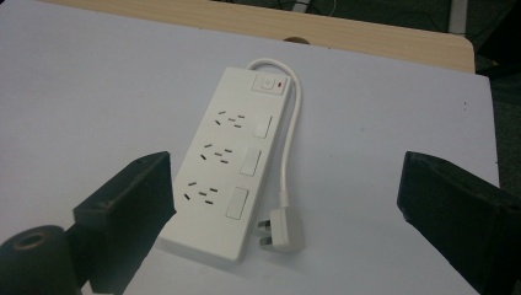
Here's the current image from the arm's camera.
If the white plug at 283,232 is your reference, is the power strip at 230,166 up or down in this image? up
I'm curious, is the power strip at 230,166 narrower than 30 mm? (Y/N) N
